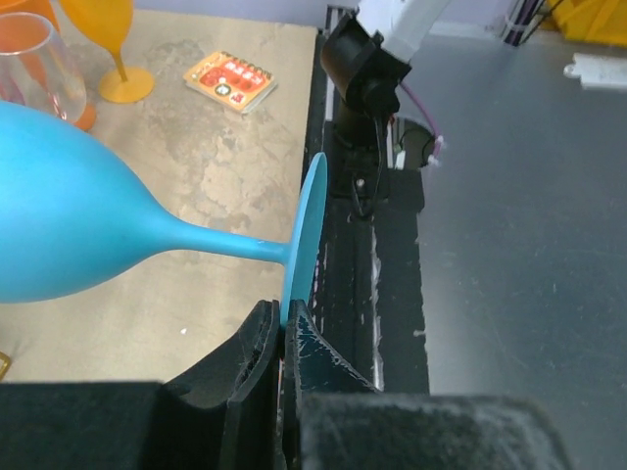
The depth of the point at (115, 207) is 14.2 centimetres.
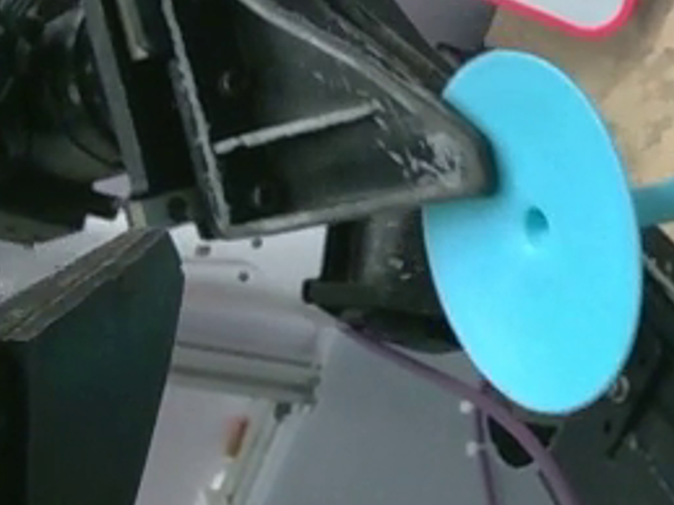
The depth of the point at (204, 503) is 112.9 centimetres.
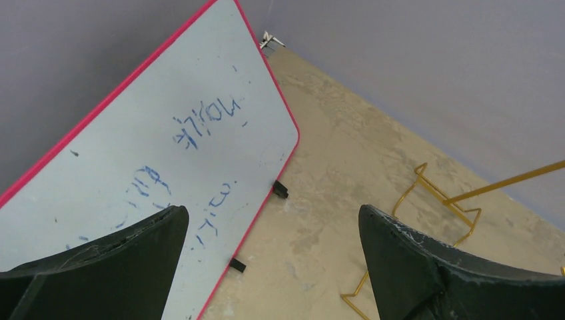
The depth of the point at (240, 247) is 49.1 centimetres.
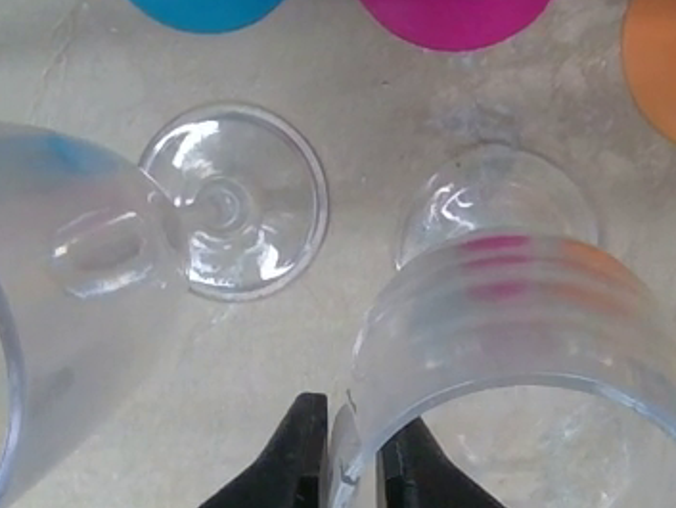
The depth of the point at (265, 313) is 30.2 centimetres.
